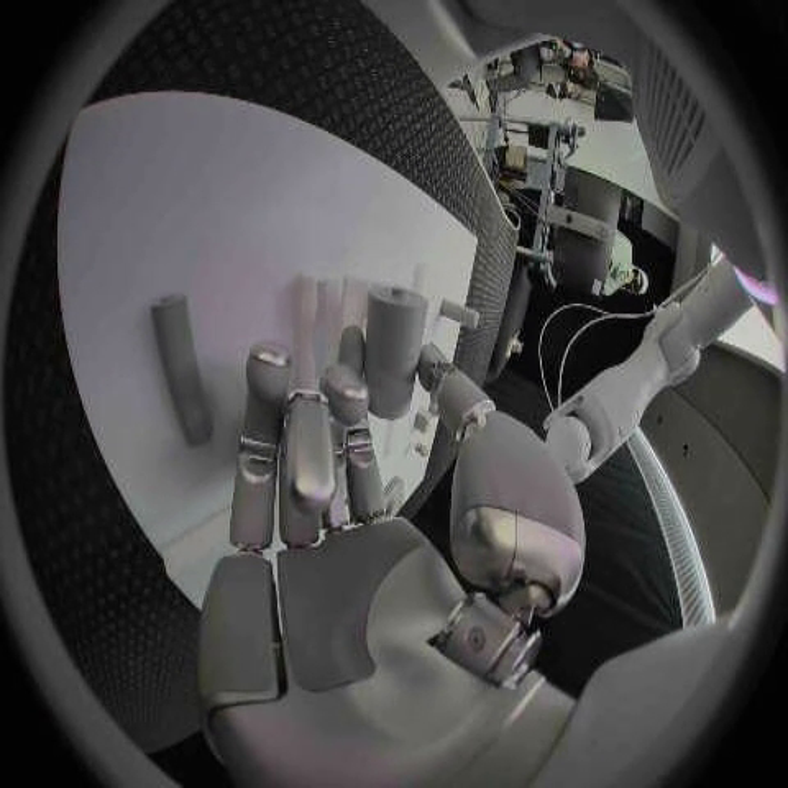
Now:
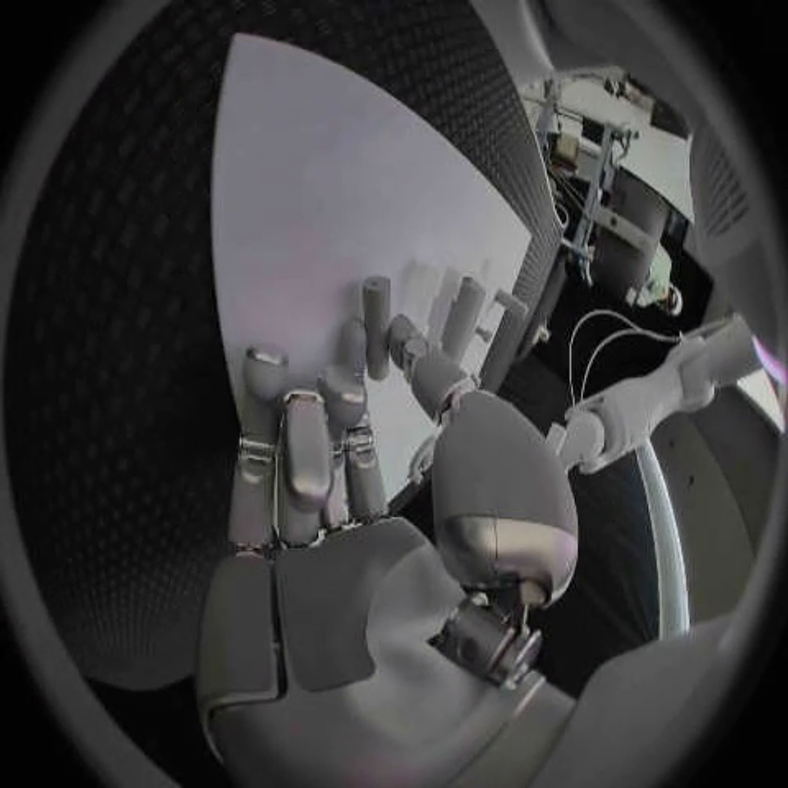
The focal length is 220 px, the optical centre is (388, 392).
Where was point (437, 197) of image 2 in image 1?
[328, 199]
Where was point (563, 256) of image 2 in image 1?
[525, 266]
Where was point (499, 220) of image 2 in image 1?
[430, 221]
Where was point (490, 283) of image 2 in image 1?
[429, 291]
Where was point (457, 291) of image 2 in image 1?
[373, 305]
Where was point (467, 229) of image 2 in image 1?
[381, 232]
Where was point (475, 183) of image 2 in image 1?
[384, 178]
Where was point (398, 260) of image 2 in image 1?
[282, 280]
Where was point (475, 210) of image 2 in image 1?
[390, 210]
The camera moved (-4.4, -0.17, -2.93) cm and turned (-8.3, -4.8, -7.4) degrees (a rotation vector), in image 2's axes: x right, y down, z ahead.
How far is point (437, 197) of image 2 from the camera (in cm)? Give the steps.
Same point in image 1: (328, 199)
Lens distortion: too large to triangulate
Estimated depth: about 11.8 cm
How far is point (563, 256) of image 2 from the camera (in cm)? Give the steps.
Same point in image 1: (525, 266)
Lens distortion: too large to triangulate
Estimated depth: about 95.5 cm
